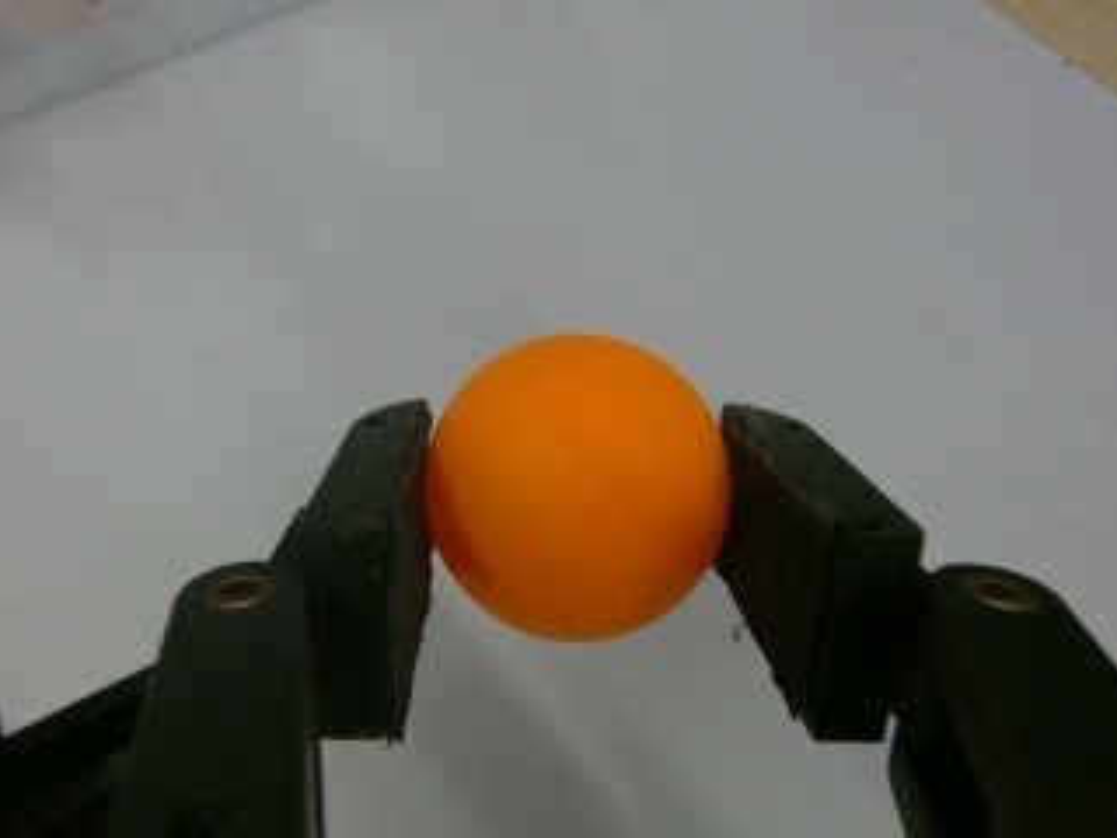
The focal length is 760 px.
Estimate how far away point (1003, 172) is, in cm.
24.3
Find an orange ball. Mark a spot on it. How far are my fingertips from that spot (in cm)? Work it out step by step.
Where the fingertips would meet: pixel (571, 462), depth: about 11.2 cm
Orange ball: pixel (577, 462), depth: about 8.5 cm
Forward = object depth - fingertip depth = 8.5 - 11.2 = -2.7 cm
Right of the fingertips: about -0.1 cm
Down from the fingertips: about -0.2 cm
Total distance = sqrt(forward^2 + right^2 + down^2) = sqrt((-2.7)^2 + (-0.1)^2 + (-0.2)^2) = 2.7 cm
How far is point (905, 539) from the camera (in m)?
0.070
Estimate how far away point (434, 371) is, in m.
0.191
